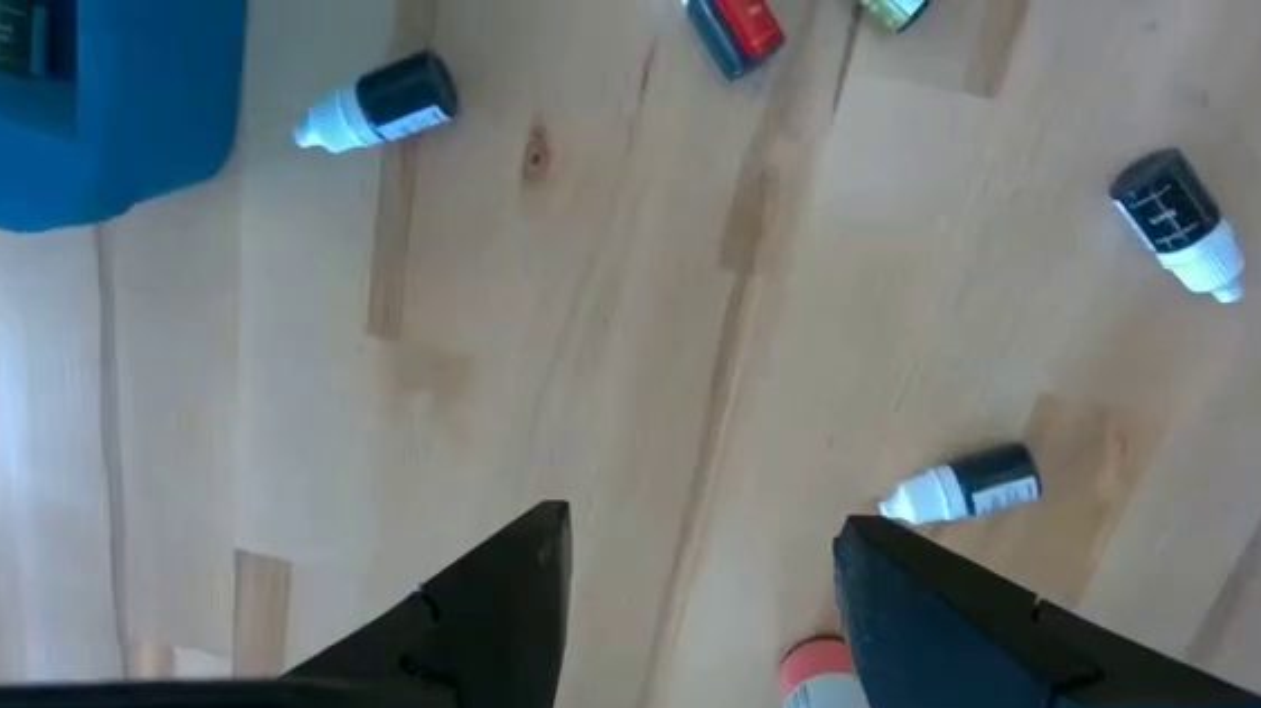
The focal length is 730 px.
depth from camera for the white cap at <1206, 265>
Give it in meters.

About 0.201 m from the camera.

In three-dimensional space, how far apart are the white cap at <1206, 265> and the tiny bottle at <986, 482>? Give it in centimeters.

About 8.4 cm.

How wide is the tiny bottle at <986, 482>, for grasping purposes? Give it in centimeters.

About 1.8 cm, judging by the image.

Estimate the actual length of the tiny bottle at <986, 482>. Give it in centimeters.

Somewhere around 4.8 cm.

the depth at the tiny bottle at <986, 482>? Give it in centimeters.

22.5 cm or so.

